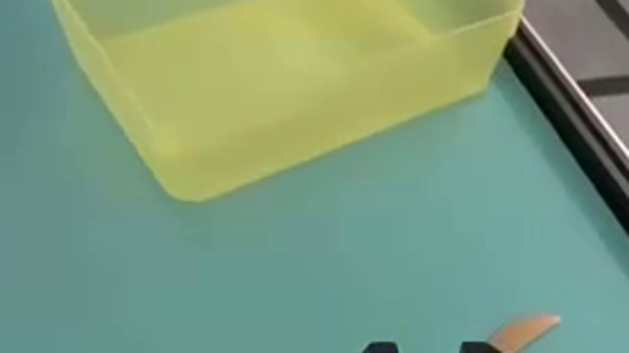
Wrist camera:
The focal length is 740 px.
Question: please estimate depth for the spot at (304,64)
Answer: 51.8 cm

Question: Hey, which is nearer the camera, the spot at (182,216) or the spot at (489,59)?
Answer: the spot at (182,216)

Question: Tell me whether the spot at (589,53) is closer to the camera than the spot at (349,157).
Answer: nope

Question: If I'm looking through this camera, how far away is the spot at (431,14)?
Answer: 54.5 cm

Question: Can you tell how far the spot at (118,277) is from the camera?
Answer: 38.8 cm

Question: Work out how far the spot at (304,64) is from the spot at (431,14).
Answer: 10.3 cm

